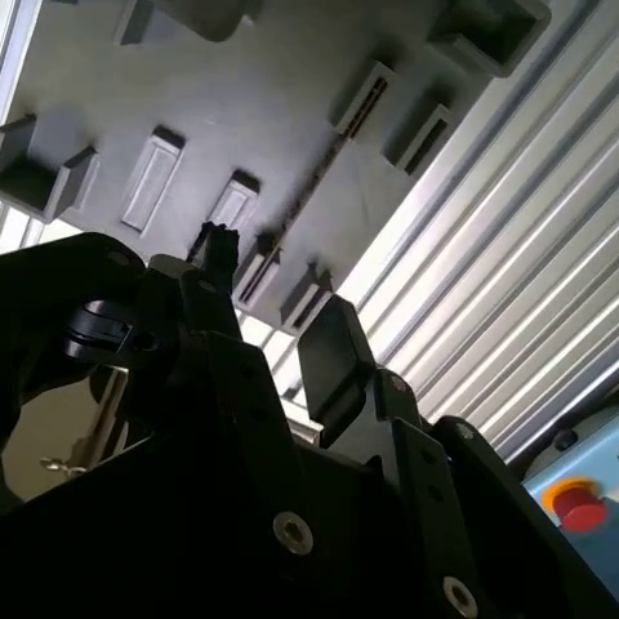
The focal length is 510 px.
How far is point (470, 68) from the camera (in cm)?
25.1
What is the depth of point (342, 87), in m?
0.256
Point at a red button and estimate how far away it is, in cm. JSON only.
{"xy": [580, 512], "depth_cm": 33.1}
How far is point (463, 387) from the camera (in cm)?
35.7
